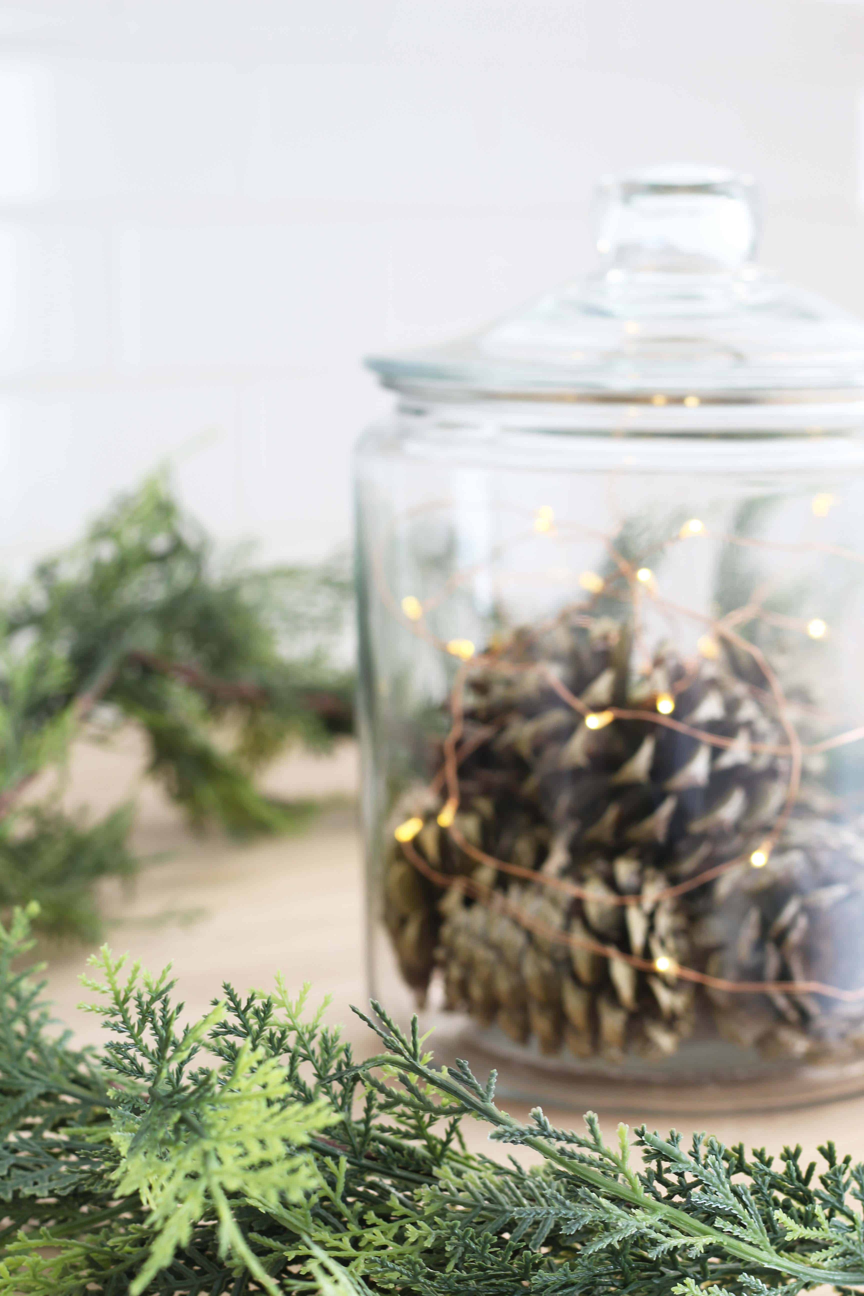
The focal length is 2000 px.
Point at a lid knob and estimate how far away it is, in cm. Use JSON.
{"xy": [678, 220], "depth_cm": 51.7}
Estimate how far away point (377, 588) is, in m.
0.54
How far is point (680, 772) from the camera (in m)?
0.48
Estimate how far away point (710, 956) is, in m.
0.48
